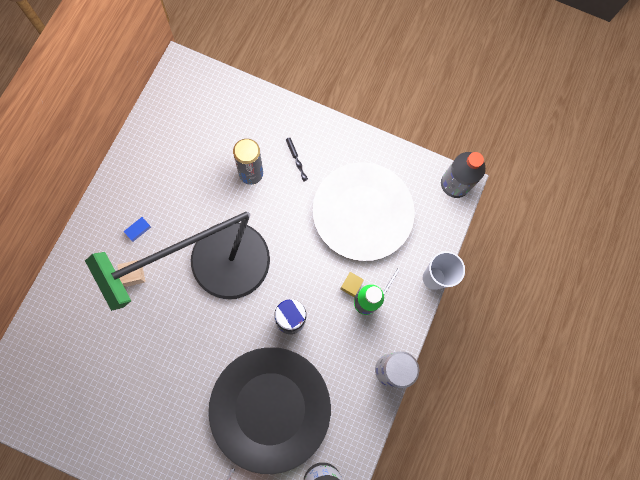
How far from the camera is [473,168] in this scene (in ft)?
3.73

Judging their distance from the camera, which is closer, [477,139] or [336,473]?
[336,473]

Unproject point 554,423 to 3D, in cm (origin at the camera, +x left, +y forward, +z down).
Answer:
(-74.9, 184.2, 58.6)

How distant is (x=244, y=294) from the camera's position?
1.18m

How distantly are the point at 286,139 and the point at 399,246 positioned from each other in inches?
13.38

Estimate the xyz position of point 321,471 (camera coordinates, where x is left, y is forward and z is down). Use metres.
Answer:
(-0.003, 1.020, 0.409)

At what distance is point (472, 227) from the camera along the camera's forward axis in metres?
1.98

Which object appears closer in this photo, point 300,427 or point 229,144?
point 300,427

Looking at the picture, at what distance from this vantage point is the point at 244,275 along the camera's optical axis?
3.886ft

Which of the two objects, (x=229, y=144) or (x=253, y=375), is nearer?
(x=253, y=375)

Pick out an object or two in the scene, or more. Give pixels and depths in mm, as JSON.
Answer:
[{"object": "cube", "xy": [132, 277], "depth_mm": 1151}, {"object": "jar", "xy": [290, 316], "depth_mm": 1083}]

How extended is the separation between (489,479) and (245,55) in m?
1.65

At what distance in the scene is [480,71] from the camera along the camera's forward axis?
2120 mm

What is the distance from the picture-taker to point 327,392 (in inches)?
44.80

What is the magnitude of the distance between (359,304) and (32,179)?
0.64m

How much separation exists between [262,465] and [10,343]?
557 millimetres

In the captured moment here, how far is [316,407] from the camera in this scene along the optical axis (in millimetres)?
1137

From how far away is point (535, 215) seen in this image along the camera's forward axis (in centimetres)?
200.0
